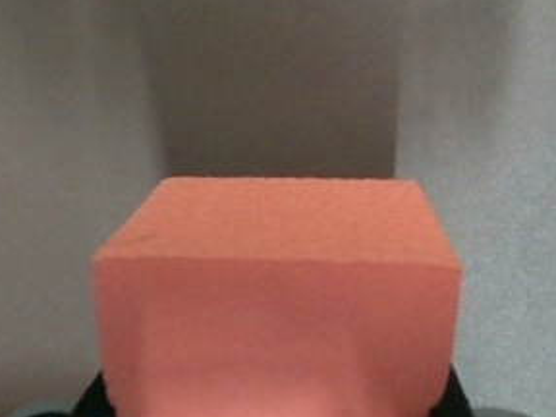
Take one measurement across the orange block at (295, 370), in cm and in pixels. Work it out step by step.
Actual size ~ 5.6 cm
Endpoints: (105, 370), (446, 370)
Apparent size = 446 - 105 = 341 px
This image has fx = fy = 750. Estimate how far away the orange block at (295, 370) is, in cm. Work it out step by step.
Distance = focal length * actual size / apparent size = 750 * 5.6 / 341 = 12.3 cm
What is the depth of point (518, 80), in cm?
19.5
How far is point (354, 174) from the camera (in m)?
0.21
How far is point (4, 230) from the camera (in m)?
0.22
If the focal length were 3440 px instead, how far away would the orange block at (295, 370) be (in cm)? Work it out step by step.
Distance = focal length * actual size / apparent size = 3440 * 5.6 / 341 = 56.5 cm
